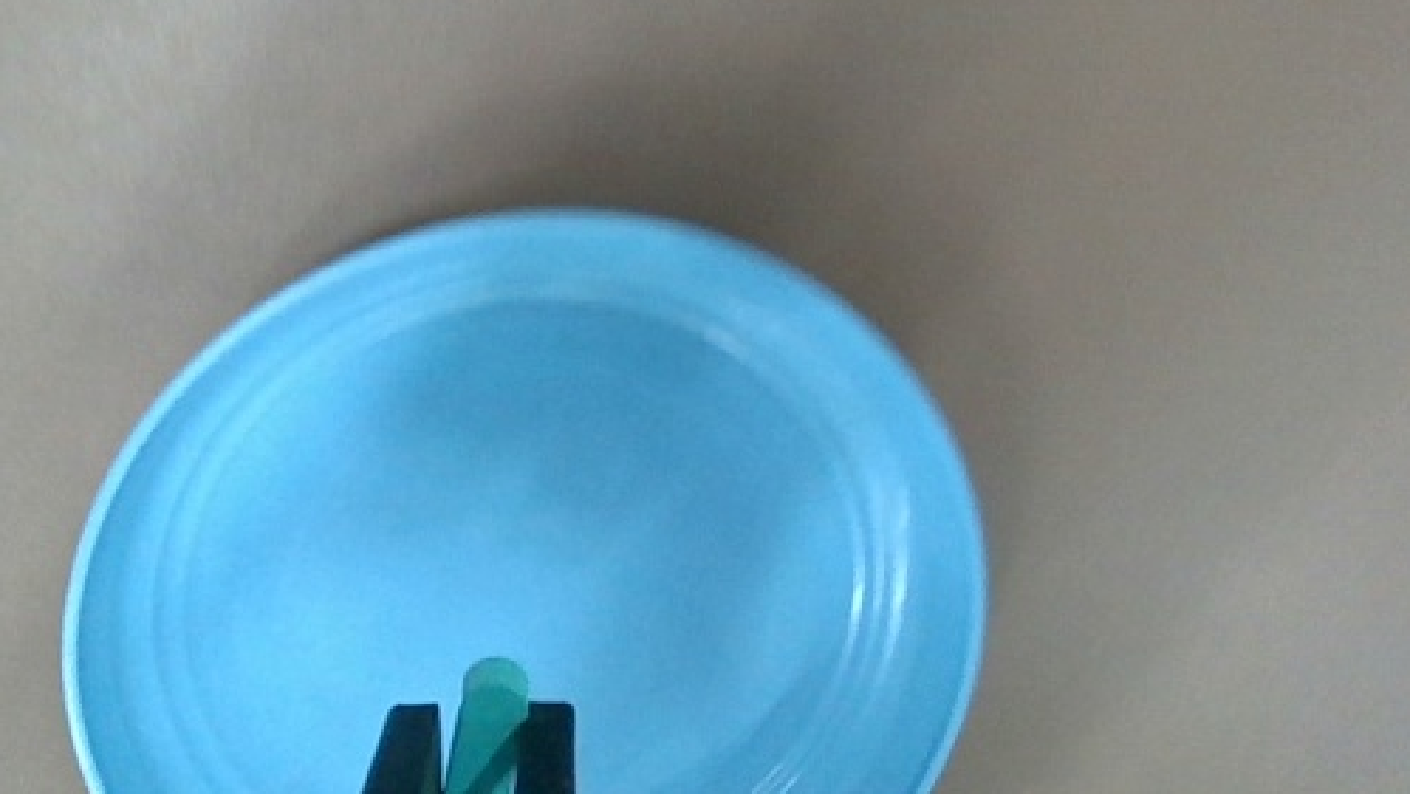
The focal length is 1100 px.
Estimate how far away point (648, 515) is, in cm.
24.9
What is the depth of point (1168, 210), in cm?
25.3
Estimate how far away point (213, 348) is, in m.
0.21
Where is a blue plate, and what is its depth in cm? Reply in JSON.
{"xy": [597, 447], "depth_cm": 24.3}
